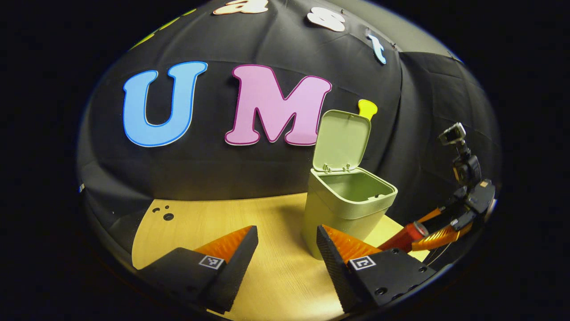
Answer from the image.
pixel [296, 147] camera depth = 20.3in
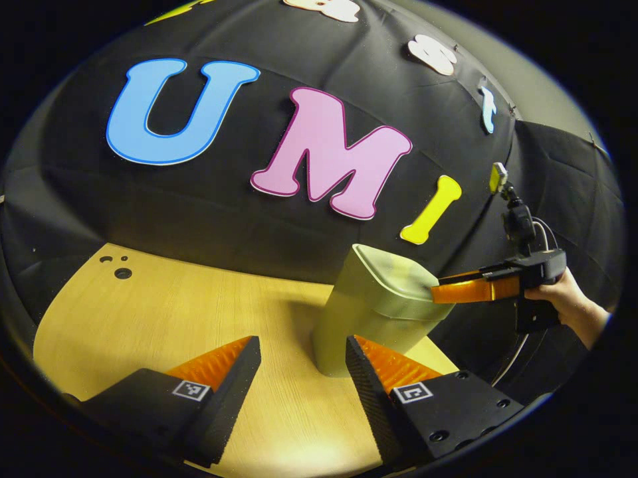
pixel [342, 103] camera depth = 15.3in
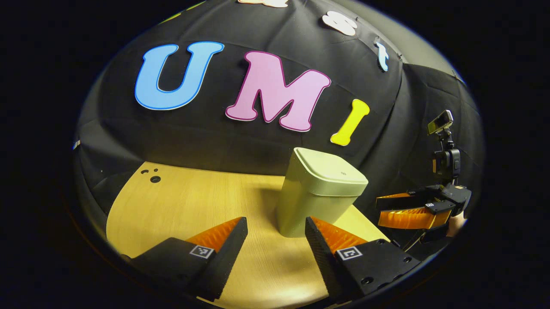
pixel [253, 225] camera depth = 15.3in
